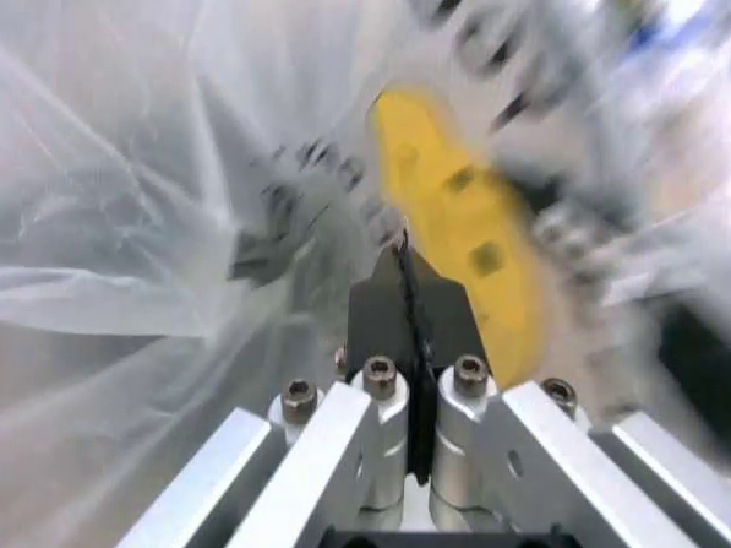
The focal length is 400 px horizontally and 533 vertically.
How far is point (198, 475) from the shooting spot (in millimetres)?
70

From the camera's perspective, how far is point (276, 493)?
0.209ft

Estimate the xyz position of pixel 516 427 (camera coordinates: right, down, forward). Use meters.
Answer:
(0.028, 0.022, 0.075)

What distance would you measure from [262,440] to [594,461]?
59mm

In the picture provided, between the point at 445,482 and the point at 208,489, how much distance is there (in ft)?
0.188

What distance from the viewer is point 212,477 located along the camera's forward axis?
0.227 ft

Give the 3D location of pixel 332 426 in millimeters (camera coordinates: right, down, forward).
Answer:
(-6, 21, 75)

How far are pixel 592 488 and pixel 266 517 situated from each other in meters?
0.050

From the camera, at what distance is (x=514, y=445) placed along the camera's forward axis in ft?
0.250

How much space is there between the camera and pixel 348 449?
2.86 inches

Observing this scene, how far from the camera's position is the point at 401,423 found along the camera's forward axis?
92 millimetres

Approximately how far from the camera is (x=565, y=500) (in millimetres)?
65

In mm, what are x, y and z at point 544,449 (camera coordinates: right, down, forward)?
(31, 23, 69)

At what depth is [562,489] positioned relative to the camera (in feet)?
0.215

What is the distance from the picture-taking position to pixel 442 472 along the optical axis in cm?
9.9
